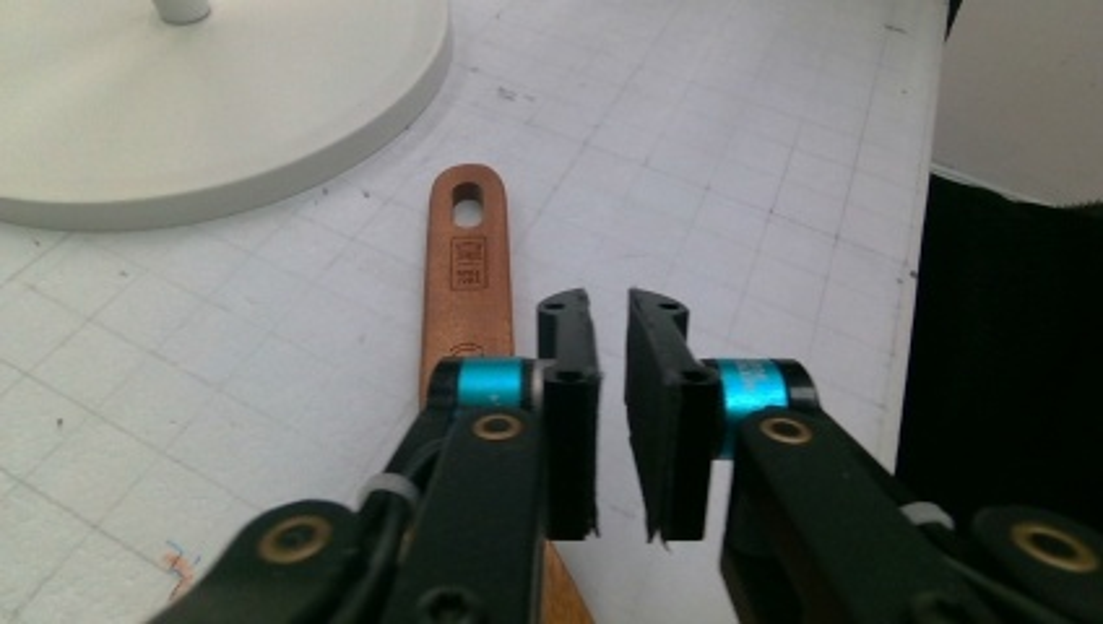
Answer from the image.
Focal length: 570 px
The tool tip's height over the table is 5 centimetres.
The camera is 14 centimetres above the table.
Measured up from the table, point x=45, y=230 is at 0 centimetres.
